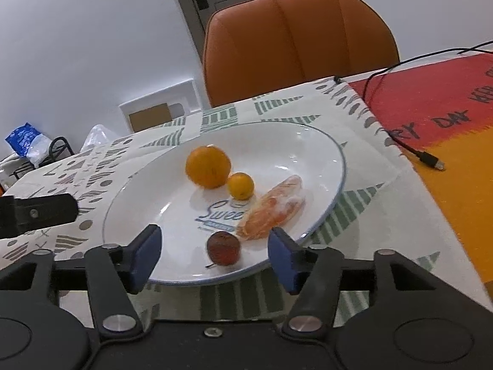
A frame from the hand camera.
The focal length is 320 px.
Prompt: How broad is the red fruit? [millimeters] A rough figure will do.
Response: 23 mm.

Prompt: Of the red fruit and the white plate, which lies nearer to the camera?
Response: The red fruit.

